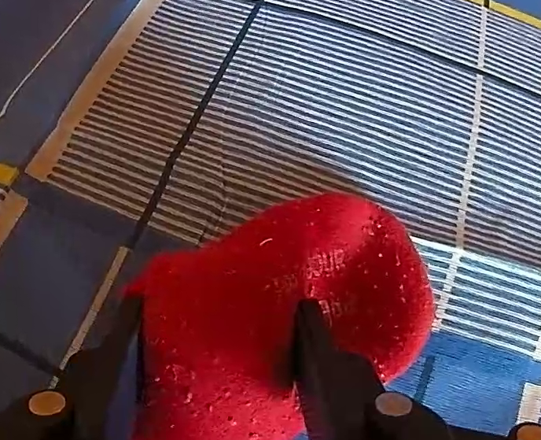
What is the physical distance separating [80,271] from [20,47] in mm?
110

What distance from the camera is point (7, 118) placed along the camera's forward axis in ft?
0.52

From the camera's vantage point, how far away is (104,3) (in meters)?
0.18

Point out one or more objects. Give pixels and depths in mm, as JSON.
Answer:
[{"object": "red plush heart", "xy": [277, 319], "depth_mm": 108}]

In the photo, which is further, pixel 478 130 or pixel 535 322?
pixel 478 130

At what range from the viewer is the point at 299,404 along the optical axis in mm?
108

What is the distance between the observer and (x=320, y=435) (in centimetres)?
8.4

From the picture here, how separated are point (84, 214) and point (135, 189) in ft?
0.06

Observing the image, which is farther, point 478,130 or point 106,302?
point 478,130

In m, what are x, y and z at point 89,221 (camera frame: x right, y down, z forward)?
(-0.055, 0.001, 0.141)

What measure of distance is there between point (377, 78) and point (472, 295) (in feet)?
0.27

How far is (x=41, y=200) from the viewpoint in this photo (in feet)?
0.47

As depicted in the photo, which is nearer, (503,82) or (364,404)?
(364,404)

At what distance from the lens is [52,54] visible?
172 mm

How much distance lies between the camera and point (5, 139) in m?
0.15

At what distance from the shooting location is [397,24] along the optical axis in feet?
0.59

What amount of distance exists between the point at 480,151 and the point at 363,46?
2.34 inches

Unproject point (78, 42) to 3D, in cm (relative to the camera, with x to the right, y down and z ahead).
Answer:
(-7.6, -7.1, 17.4)
